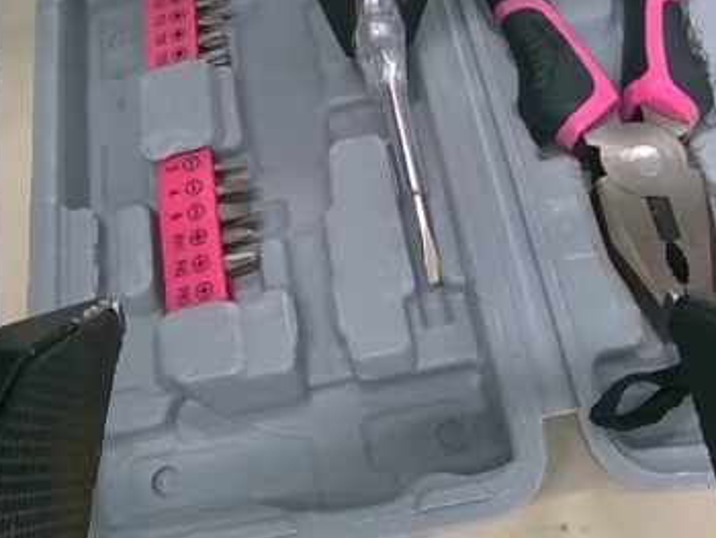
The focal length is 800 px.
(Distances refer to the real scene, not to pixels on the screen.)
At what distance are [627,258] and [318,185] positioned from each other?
82 millimetres

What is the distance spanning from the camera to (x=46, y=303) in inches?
8.02

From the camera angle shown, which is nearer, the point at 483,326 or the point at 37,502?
the point at 37,502

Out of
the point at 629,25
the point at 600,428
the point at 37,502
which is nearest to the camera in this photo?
the point at 37,502

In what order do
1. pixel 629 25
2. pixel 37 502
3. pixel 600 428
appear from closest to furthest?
1. pixel 37 502
2. pixel 600 428
3. pixel 629 25

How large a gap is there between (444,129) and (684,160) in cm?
5.9

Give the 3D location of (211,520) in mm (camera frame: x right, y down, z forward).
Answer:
(-35, 59, 189)

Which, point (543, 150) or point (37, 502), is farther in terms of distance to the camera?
point (543, 150)

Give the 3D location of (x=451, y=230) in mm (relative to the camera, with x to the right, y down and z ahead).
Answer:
(23, -10, 204)

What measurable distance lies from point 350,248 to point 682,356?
0.370ft

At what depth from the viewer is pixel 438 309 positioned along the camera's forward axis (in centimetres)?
19.9

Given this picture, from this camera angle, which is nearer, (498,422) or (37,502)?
(37,502)

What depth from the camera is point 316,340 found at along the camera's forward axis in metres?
0.20

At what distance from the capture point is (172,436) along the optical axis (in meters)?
0.20

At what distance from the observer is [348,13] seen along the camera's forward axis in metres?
0.20

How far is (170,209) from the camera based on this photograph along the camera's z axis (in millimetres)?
213

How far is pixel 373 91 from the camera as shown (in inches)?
8.26

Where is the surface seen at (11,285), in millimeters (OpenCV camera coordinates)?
(-100, 5, 227)

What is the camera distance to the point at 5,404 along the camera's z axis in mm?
66

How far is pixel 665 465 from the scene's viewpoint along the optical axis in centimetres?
17.3

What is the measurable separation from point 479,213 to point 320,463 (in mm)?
72

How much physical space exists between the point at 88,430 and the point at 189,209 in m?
0.13

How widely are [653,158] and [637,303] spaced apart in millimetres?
36
